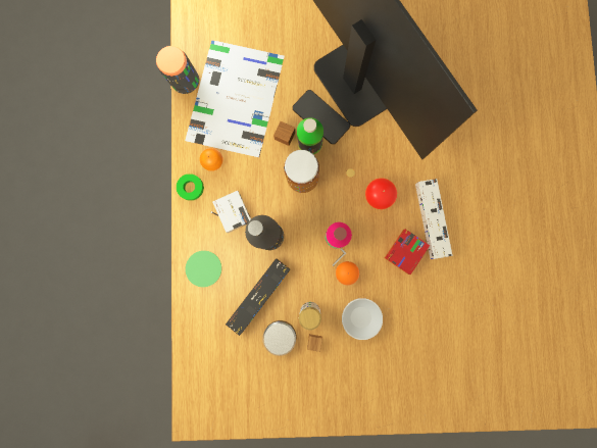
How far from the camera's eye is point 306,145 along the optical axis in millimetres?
1085

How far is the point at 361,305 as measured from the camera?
113.4 centimetres

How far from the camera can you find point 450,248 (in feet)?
3.628

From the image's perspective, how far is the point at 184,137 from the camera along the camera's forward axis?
3.915 feet

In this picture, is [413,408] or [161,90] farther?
[161,90]

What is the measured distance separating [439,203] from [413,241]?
11.8 centimetres

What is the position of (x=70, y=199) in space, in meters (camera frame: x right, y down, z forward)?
(-1.009, -0.109, 1.943)

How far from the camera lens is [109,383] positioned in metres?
1.872

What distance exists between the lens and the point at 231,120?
1193 mm

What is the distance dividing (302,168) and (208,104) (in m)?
0.368

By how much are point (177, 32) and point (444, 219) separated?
90.0 centimetres

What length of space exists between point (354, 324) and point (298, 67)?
0.714 metres

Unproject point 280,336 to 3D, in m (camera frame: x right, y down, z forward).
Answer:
(-0.046, 0.285, 1.106)

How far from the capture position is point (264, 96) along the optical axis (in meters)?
1.195

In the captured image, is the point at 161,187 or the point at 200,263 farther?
the point at 161,187

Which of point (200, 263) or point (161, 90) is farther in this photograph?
point (161, 90)

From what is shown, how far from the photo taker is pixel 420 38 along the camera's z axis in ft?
2.440

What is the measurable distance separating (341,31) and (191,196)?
0.572 meters

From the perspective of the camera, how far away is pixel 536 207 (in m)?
1.147

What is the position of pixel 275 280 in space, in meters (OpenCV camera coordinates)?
(-0.060, 0.144, 1.112)

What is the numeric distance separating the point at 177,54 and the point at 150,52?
3.445 feet
